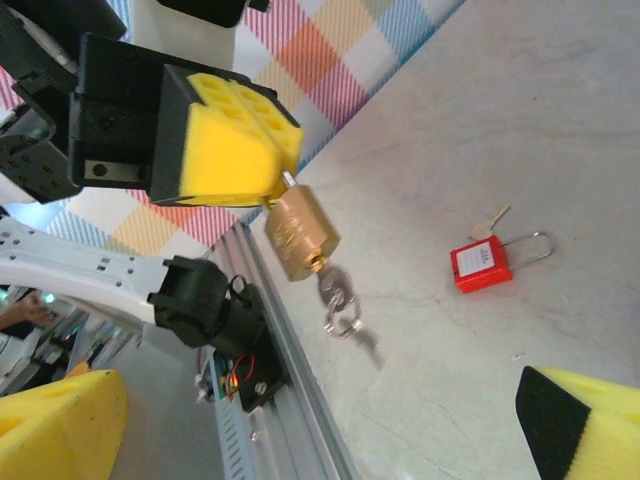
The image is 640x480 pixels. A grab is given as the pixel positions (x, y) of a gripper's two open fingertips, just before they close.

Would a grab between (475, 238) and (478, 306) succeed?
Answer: Yes

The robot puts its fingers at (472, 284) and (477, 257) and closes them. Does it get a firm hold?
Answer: No

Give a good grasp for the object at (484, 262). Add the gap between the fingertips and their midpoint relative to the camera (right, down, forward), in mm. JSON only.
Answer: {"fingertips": [[448, 279], [520, 255]], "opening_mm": 67, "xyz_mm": [153, 24, 357]}

